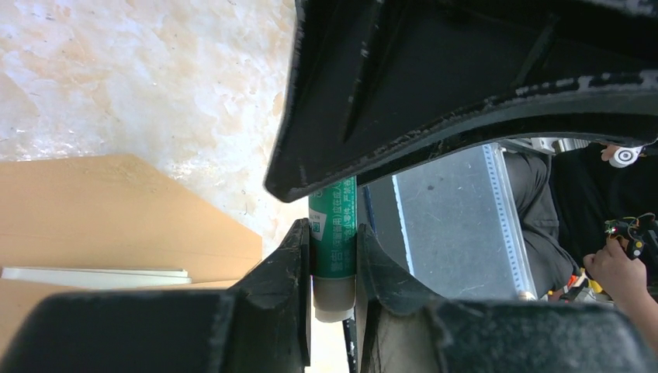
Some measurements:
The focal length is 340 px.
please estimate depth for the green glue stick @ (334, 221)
12.6 centimeters, roughly.

